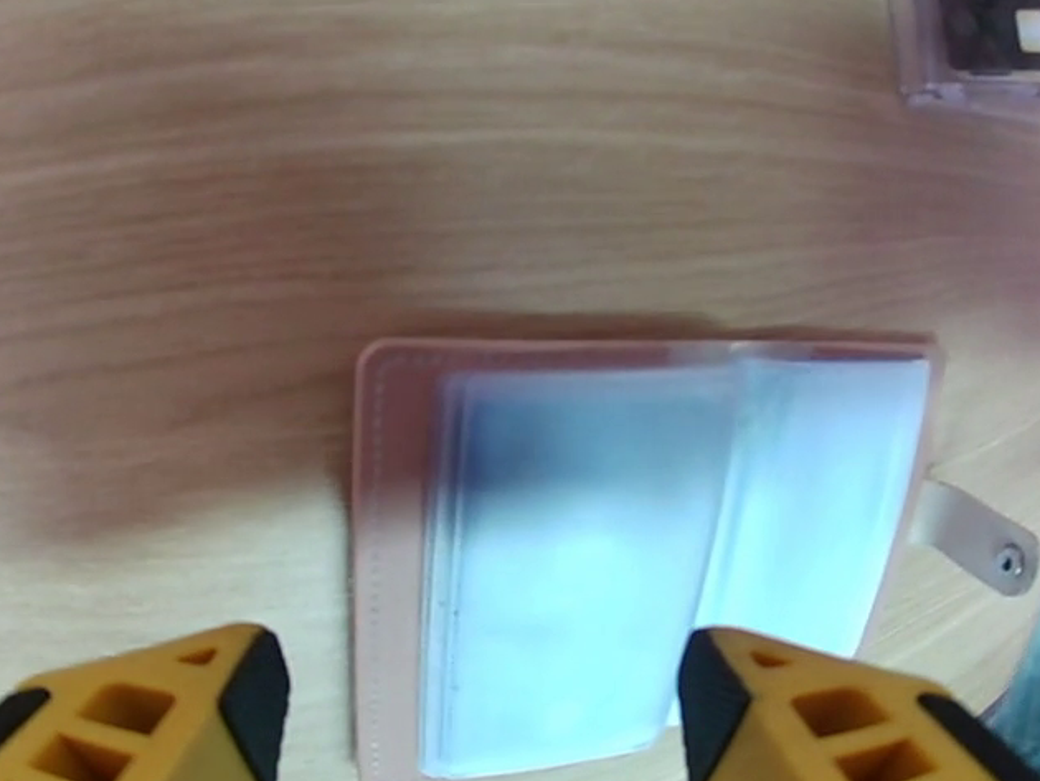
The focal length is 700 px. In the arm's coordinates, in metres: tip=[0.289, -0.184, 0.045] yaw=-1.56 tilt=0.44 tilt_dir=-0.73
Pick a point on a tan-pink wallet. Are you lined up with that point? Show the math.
Tan-pink wallet: at (383, 550)
Spot straight below the gripper: (426, 556)
Offset right in the picture ≈ -0.007 m
Offset up in the picture ≈ 0.000 m
Picture right, in the arm's axes = (cos(yaw), sin(yaw)) = (cos(-1.56), sin(-1.56)) = (0.011, -1.000)
Picture up, in the arm's axes = (-sin(yaw), cos(yaw)) = (1.000, 0.011)
Move = offset right × picture right + offset up × picture up = -0.007 × (0.011, -1.000) + 0.000 × (1.000, 0.011) = (0.000, 0.007) m
Target = tip + move = (0.289, -0.184) + (0.000, 0.007) = (0.289, -0.177) m
Distance to move = √(0.000² + 0.007²) = 0.007 m
Lined up (within 0.02 m)? 0.007 < 0.02, so yes
